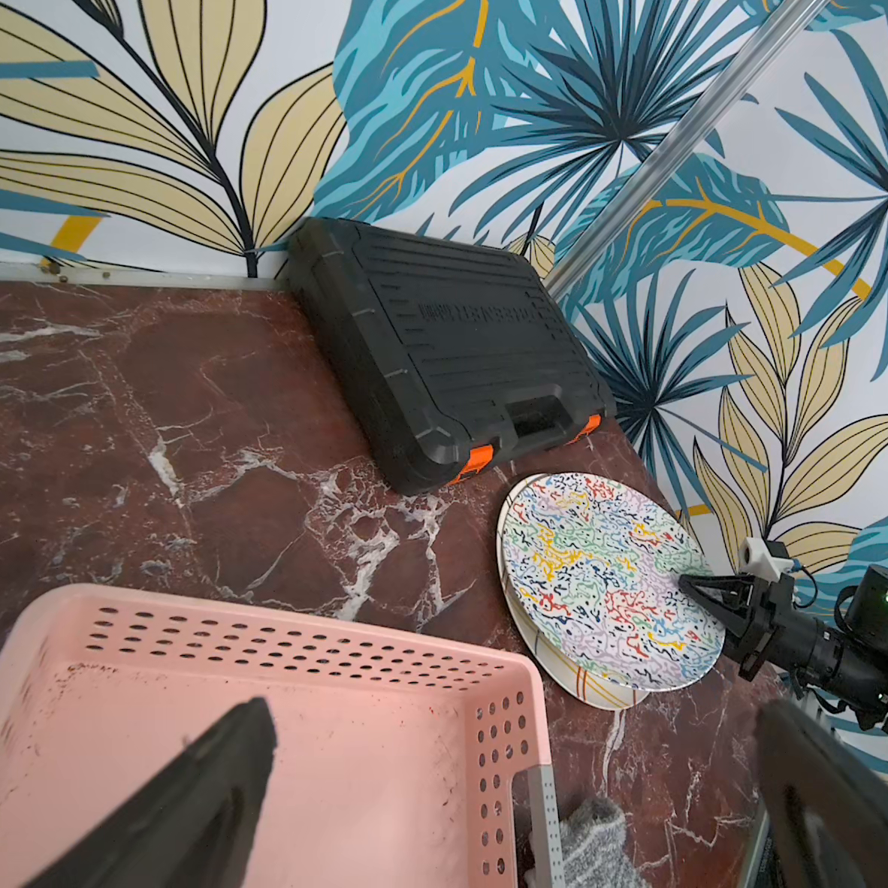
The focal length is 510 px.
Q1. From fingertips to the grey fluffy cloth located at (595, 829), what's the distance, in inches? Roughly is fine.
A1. 15in.

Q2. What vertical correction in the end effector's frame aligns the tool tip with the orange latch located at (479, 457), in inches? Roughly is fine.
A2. In the gripper frame, the vertical correction needed to align with the orange latch located at (479, 457) is 6in down.

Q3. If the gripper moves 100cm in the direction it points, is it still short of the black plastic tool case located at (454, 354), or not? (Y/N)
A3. N

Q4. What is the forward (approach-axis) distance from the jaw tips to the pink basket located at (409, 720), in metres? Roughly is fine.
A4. 0.18m or so.

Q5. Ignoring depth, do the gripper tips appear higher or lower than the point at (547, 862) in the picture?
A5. The gripper tips are higher in the picture.

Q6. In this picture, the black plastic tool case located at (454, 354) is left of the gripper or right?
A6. For the black plastic tool case located at (454, 354), it's left.

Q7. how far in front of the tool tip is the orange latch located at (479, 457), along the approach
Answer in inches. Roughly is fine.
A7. About 14in.

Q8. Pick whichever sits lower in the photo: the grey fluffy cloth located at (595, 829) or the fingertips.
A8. In the photo, the grey fluffy cloth located at (595, 829) appears lower than the fingertips.

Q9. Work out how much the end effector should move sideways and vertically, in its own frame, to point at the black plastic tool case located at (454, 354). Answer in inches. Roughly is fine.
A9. In the gripper's frame, pointing the fingers straight at the black plastic tool case located at (454, 354) calls for a shift of 2in left and 3in down.

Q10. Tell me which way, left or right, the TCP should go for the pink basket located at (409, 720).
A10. Left!

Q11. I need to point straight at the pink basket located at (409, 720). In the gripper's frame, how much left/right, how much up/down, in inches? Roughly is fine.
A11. The alignment correction needed for the pink basket located at (409, 720) in the tool frame is 3in left and 10in down.

